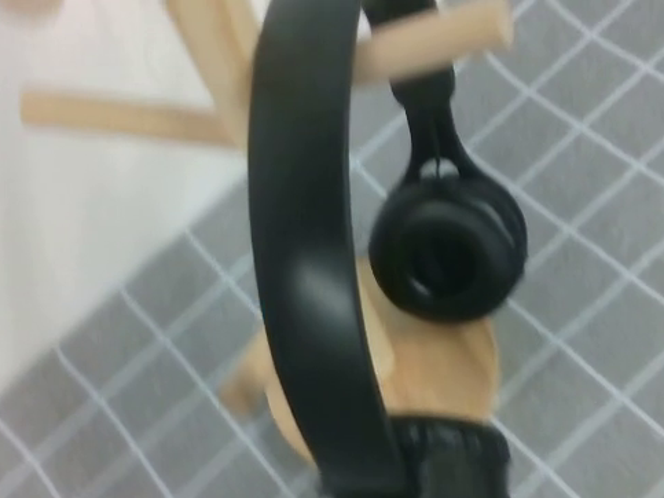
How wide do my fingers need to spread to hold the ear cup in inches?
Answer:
I'd estimate 2.6 inches.
